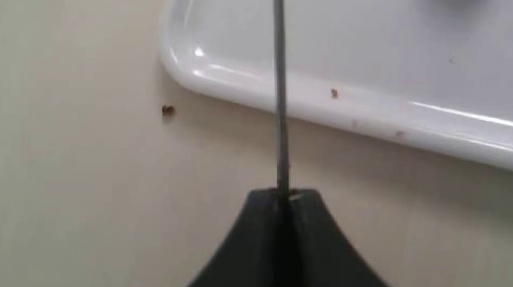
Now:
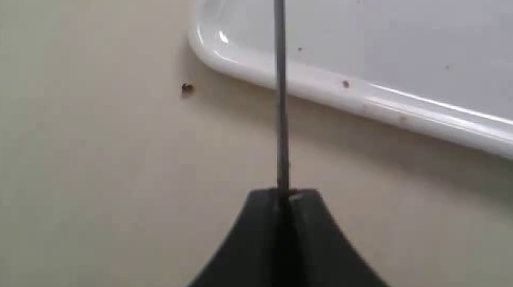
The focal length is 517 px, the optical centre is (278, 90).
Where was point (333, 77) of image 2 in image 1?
[321, 86]
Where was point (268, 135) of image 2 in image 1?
[255, 156]
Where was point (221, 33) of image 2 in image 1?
[195, 46]
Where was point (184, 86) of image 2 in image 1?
[164, 108]
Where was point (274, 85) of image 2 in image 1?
[256, 102]
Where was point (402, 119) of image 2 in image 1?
[399, 133]
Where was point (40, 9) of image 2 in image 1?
[12, 35]
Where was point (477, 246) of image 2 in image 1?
[497, 276]
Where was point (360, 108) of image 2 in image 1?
[351, 124]
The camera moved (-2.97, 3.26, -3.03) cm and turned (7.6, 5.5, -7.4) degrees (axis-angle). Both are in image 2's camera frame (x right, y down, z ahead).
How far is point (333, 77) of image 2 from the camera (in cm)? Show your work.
Same point in image 1: (321, 86)
Lens distortion: small
Corrected for the turn = (321, 86) rotated by (-7.6, -5.5, 7.4) degrees = (267, 157)
Shift in y = 157 − 77 = 80 px
Pixels from centre = 157 − 90 = 67 px
Depth = (focal length × move down − pixels from centre × move ahead) / shift = (517 × 3.26 − 67 × (-3.03)) / 80 = (1685.42 − (-203.01)) / 80 = 1888.43 / 80 = 23.6 cm
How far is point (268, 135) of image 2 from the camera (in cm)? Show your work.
Same point in image 1: (255, 156)
Lens distortion: small
Corrected for the turn = (255, 156) rotated by (-7.6, -5.5, 7.4) degrees = (191, 221)
Shift in y = 221 − 135 = 86 px
Pixels from centre = 221 − 90 = 131 px
Depth = (focal length × move down − pixels from centre × move ahead) / shift = (517 × 3.26 − 131 × (-3.03)) / 86 = (1685.42 − (-396.93)) / 86 = 2082.35 / 86 = 24.2 cm
